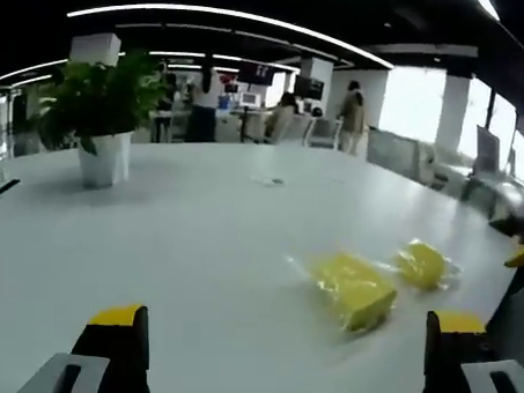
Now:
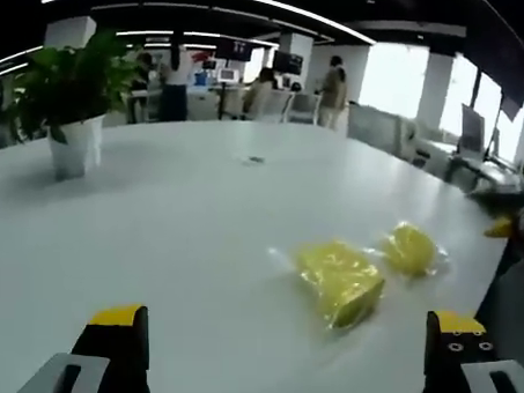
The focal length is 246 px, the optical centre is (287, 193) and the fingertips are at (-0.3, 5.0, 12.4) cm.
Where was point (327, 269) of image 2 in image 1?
[341, 277]
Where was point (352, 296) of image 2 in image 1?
[363, 303]
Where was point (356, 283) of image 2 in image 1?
[368, 292]
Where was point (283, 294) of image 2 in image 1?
[297, 302]
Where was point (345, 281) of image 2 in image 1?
[357, 289]
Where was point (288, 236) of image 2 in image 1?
[304, 250]
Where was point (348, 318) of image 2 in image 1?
[360, 325]
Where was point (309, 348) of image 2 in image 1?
[320, 351]
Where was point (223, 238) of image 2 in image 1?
[243, 249]
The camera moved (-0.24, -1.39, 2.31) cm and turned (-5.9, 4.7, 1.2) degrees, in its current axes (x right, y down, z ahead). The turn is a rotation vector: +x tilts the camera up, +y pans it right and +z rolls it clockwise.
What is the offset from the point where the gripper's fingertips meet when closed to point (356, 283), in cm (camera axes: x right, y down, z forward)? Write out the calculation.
Match in image 1: (368, 292)
Lens distortion: too large to triangulate
Depth by eye ≈ 24.0 cm
Right of the camera ≈ 7.3 cm
Down from the camera ≈ 9.6 cm
From the fingertips = (right, down, depth) − fingertips = (7.3, 9.6, 24.0) − (-0.3, 5.0, 12.4) = (7.6, 4.6, 11.6) cm
Between the fingers? no
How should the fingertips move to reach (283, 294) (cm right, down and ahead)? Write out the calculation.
Match in image 1: (297, 302)
Lens distortion: too large to triangulate
Depth by eye ≈ 26.0 cm
Right of the camera ≈ -0.4 cm
Down from the camera ≈ 11.4 cm
From the fingertips = (right, down, depth) − fingertips = (-0.4, 11.4, 26.0) − (-0.3, 5.0, 12.4) = (-0.1, 6.4, 13.6) cm
Between the fingers? no
